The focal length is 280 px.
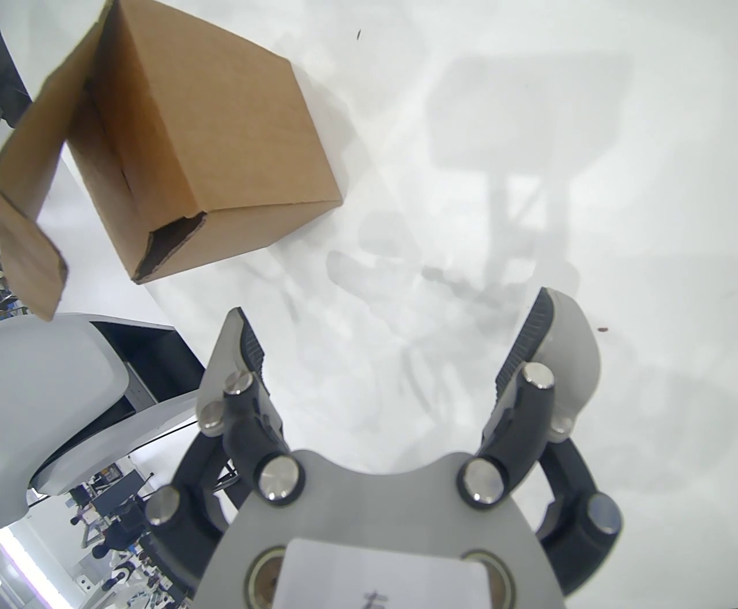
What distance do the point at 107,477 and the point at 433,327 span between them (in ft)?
19.978

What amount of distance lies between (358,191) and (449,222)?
51 mm

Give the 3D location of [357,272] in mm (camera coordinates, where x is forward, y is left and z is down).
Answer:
(165, 12, -10)

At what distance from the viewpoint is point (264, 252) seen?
7.69 inches

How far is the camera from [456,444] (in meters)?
0.177

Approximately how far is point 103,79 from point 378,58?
0.349 ft

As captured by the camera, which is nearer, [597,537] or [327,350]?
[597,537]

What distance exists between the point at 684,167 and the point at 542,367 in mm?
90

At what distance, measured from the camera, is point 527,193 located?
11.4 cm

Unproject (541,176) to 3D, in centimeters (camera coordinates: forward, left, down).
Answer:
(11.0, -6.5, -4.5)

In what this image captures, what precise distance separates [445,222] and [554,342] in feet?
0.245

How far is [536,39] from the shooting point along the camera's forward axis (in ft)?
0.315

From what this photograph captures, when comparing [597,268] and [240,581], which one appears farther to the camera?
[597,268]

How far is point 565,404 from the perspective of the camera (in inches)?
2.78

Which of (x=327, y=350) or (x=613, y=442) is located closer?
(x=613, y=442)

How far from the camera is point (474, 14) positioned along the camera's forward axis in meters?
0.101

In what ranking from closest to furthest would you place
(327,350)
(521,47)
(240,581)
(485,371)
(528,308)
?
(240,581) → (521,47) → (528,308) → (485,371) → (327,350)

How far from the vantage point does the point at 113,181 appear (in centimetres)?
9.7

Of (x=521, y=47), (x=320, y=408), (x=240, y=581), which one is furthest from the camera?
(x=320, y=408)

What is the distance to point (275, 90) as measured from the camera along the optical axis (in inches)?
4.87

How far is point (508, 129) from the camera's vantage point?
0.110 m

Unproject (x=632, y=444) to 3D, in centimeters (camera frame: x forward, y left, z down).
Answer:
(12.9, -12.3, 7.6)

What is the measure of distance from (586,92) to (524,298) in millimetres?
82
